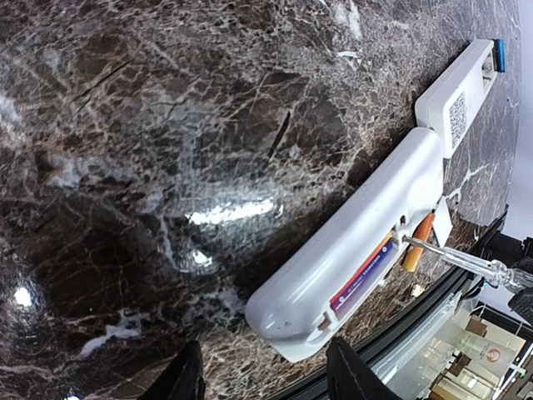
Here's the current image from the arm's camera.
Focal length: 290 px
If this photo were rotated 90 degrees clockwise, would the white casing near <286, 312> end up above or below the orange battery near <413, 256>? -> above
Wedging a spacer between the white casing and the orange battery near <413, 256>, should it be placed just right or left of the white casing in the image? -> right
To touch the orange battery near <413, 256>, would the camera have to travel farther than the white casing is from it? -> yes
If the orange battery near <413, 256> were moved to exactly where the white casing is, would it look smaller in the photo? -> no
